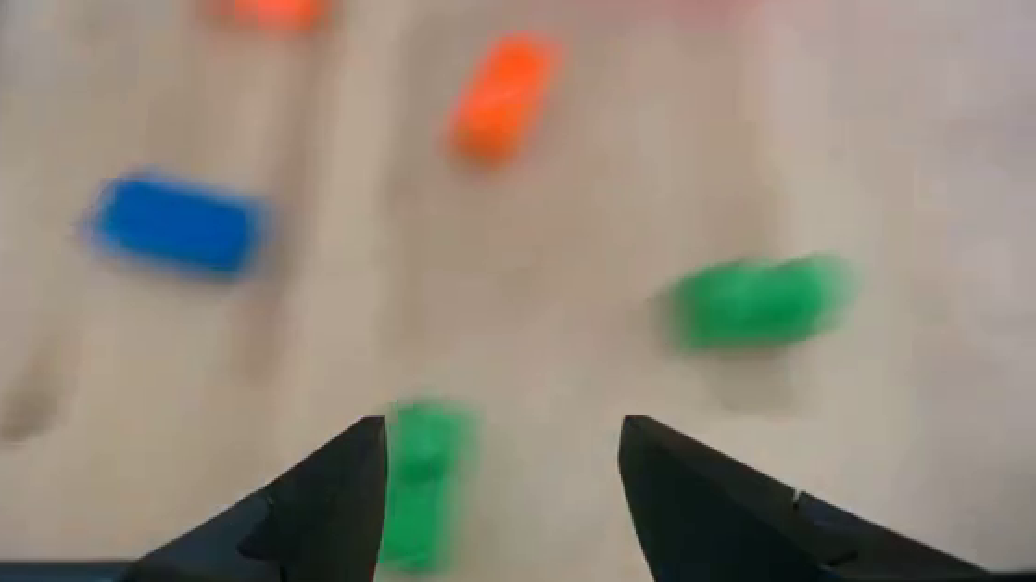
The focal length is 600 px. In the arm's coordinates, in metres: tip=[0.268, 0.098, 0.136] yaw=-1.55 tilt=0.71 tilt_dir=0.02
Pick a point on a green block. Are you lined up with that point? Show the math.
Green block: pixel (421, 486)
Going straight down, the gripper lands at: (472, 505)
Offset right in the picture ≈ -0.019 m
Offset up in the picture ≈ 0.004 m
Picture right, in the arm's axes = (cos(yaw), sin(yaw)) = (cos(-1.55), sin(-1.55)) = (0.021, -1.000)
Picture up, in the arm's axes = (-sin(yaw), cos(yaw)) = (1.000, 0.021)
Move = offset right · picture right + offset up · picture up = -0.019 · (0.021, -1.000) + 0.004 · (1.000, 0.021) = (0.004, 0.019) m
New position = tip + move = (0.268, 0.098) + (0.004, 0.019) = (0.272, 0.117) m
Length of the move = √(0.004² + 0.019²) = 0.019 m
Lined up (within 0.02 m)? 0.019 < 0.02, so yes
